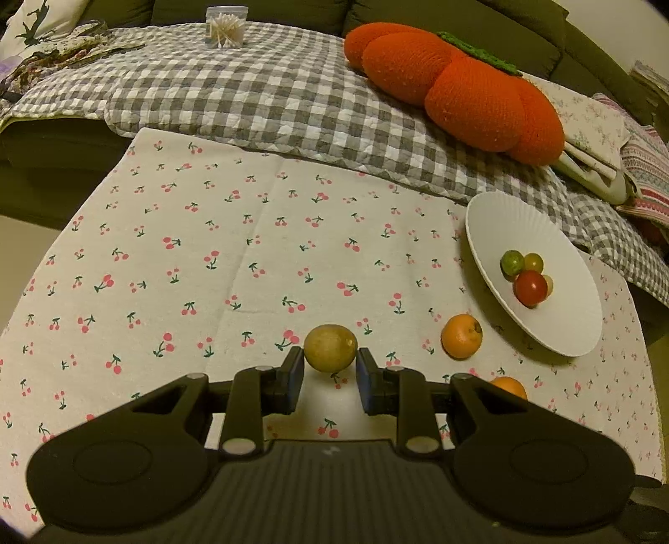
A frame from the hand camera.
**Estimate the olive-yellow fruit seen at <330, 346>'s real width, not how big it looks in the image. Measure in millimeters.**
Around 26 mm.

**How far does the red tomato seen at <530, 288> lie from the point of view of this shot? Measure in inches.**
Around 10 in.

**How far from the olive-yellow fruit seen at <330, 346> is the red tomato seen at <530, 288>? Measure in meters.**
Around 0.23 m.

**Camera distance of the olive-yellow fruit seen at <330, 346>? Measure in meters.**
Around 0.15 m.

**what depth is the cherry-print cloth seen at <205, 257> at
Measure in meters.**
Around 0.23 m.

